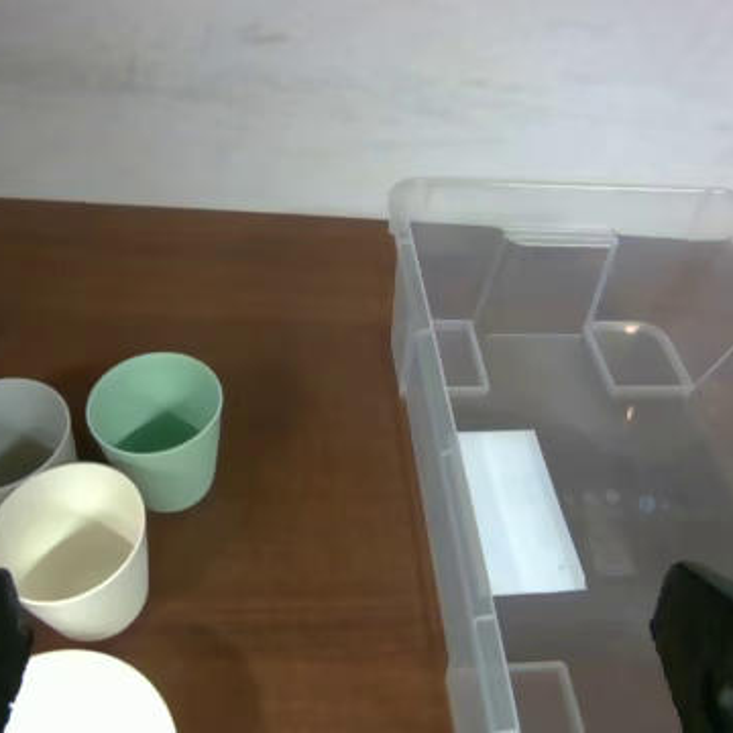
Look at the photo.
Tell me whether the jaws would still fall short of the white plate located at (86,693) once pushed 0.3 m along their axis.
no
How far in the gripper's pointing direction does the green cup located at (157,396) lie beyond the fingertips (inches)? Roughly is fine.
12
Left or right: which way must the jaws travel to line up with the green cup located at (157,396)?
left
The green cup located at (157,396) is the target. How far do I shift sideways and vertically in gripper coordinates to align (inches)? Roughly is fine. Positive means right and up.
-5, -5
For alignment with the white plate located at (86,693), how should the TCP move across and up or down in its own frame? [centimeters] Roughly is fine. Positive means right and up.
-13, -22
